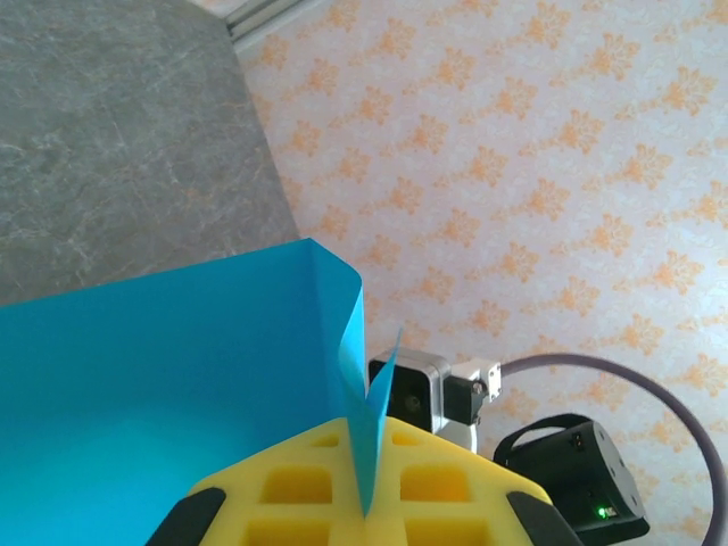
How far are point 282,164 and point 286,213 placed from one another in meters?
0.120

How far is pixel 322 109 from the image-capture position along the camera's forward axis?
2.277ft

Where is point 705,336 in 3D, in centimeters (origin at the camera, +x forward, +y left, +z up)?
(55.8, -43.8, -7.8)

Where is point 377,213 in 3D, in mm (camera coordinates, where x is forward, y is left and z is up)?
(693, -29, 94)

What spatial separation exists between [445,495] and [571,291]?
604 millimetres

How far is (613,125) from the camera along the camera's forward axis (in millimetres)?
552

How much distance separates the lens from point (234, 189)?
1.836ft

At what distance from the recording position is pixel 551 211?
60.0cm

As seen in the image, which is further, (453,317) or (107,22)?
(453,317)

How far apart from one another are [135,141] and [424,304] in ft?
1.465

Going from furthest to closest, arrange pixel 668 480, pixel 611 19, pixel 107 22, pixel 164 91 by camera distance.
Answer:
pixel 668 480
pixel 611 19
pixel 164 91
pixel 107 22

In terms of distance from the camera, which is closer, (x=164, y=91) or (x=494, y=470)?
(x=494, y=470)

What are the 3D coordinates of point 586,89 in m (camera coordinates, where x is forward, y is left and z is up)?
(0.558, -0.286, 0.232)

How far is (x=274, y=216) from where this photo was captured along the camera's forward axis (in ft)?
2.060

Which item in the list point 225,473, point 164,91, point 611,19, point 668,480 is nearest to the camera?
point 225,473

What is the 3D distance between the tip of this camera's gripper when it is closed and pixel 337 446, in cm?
1.7

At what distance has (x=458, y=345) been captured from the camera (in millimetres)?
683

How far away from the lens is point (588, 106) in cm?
55.9

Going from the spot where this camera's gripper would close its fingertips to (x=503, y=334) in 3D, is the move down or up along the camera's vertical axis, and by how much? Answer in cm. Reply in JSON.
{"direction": "down", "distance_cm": 5.5}

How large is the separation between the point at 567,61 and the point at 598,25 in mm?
50

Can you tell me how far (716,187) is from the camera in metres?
0.526

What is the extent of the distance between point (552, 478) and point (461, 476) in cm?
23.5

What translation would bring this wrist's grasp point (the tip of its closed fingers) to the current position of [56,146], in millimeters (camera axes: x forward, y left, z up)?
(260, 243, 137)

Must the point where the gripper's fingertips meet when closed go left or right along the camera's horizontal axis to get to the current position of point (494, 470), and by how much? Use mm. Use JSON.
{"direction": "right", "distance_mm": 20}

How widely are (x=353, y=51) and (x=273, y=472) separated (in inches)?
27.24

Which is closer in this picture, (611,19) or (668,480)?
(611,19)

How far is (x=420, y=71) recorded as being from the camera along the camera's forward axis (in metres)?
0.630
